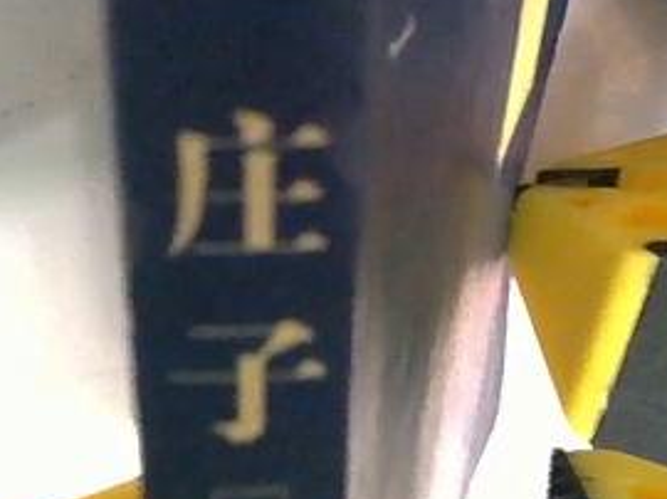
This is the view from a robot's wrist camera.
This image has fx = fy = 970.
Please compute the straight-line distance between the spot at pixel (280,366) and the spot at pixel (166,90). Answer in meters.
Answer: about 0.015 m
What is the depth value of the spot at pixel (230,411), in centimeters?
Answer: about 4.8 cm
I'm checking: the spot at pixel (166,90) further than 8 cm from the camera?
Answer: nope
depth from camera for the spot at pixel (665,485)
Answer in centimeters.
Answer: about 8.2 cm
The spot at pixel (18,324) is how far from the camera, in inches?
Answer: about 5.1 in
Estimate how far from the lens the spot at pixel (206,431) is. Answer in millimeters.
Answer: about 49 mm
